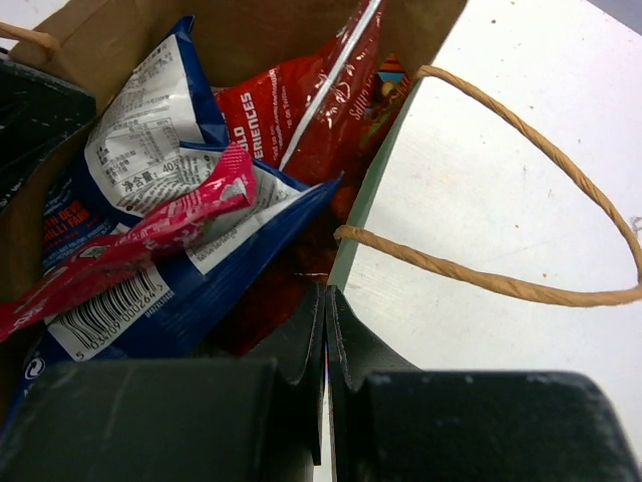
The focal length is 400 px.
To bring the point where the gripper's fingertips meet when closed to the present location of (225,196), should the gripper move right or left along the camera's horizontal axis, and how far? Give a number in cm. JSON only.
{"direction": "left", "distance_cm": 3.6}

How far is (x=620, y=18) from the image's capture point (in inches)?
20.51

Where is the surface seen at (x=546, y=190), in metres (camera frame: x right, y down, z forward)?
(0.258, -0.068, 0.466)

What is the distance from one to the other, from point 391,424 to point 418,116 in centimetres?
44.7

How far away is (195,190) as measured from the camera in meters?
0.15

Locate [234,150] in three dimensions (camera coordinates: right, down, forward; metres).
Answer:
(-0.037, -0.038, 0.153)

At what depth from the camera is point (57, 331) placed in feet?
0.52

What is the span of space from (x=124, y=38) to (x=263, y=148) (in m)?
0.07

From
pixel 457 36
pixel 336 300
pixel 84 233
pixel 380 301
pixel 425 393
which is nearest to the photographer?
pixel 425 393

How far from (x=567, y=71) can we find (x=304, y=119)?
487 mm

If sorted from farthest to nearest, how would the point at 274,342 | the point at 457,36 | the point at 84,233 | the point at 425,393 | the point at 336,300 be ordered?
the point at 457,36
the point at 84,233
the point at 336,300
the point at 274,342
the point at 425,393

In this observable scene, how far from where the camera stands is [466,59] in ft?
1.52

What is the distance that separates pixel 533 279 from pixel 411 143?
20.8 centimetres

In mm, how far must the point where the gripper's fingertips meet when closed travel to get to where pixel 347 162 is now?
58

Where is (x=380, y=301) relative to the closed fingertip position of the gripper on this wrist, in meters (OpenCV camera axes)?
(0.055, 0.038, 0.260)

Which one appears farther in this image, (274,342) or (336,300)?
(336,300)

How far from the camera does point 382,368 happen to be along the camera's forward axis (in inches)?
3.15

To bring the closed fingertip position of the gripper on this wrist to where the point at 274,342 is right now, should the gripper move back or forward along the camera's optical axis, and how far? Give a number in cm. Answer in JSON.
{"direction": "back", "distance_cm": 5.7}

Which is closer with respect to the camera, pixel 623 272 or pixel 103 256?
pixel 103 256

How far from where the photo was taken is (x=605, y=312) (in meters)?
0.46

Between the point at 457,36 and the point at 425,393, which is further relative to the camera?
the point at 457,36

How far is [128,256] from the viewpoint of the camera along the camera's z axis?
145 mm

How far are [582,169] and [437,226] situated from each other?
21.1 cm

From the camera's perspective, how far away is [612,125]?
49.7 cm

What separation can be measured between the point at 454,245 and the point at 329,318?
13.70 inches

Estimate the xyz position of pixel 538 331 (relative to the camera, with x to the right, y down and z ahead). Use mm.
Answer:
(236, 95, 442)

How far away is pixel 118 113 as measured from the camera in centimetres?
16.9
